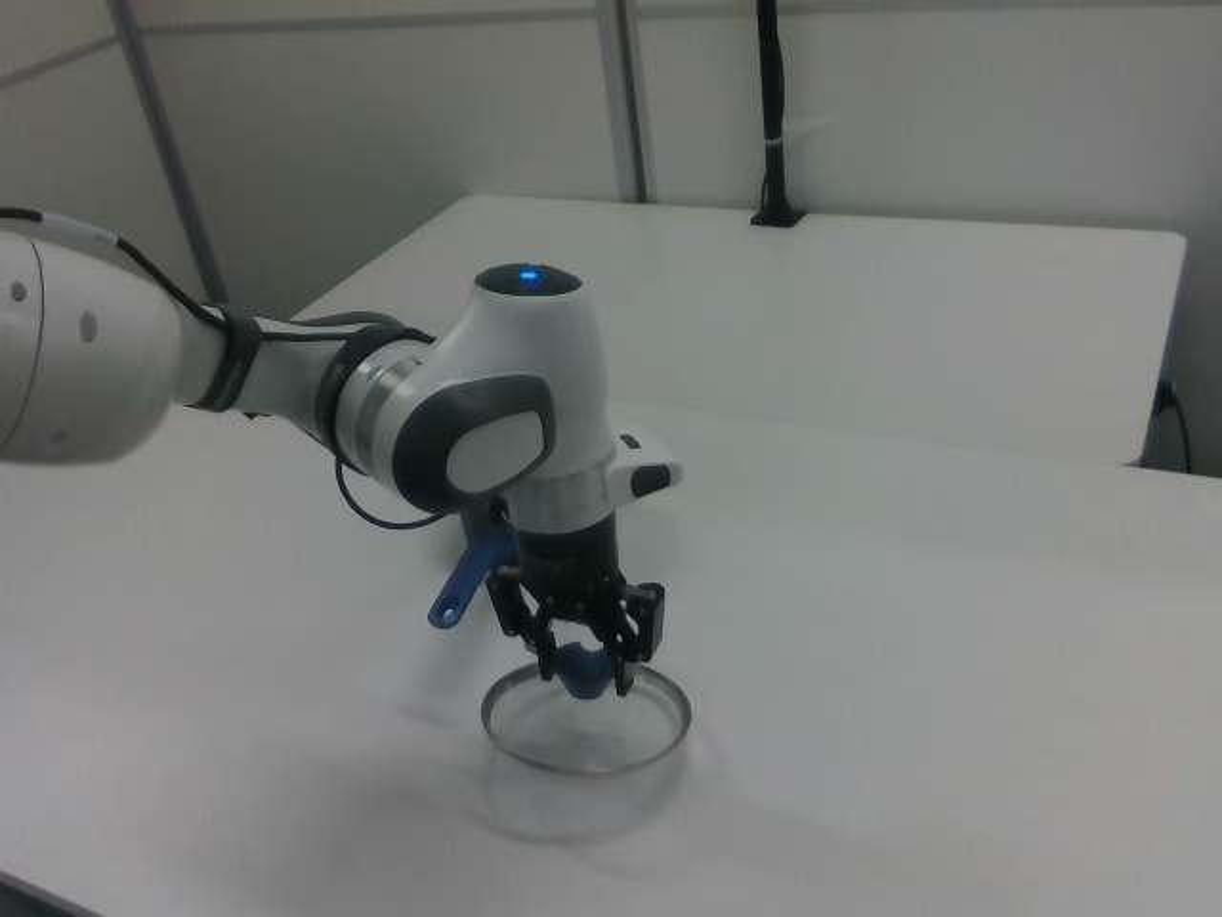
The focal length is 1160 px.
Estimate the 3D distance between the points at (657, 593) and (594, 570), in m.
0.057
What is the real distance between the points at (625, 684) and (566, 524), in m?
0.176
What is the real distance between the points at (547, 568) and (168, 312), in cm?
33.7
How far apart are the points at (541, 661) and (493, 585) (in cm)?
7.9
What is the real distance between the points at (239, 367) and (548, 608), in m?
0.296
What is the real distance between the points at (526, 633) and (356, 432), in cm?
27.0
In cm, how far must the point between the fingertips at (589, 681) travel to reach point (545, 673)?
3.6
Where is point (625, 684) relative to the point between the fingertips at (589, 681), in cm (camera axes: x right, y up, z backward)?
2.9, 0.2, 2.5
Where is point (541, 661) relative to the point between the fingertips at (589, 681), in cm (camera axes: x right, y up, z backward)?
-3.8, 1.7, 0.7
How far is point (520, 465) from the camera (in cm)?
73.0
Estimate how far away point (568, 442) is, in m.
0.772
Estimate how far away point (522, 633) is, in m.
0.923
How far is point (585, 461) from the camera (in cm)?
78.9
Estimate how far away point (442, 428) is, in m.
0.690
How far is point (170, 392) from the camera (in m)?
0.591
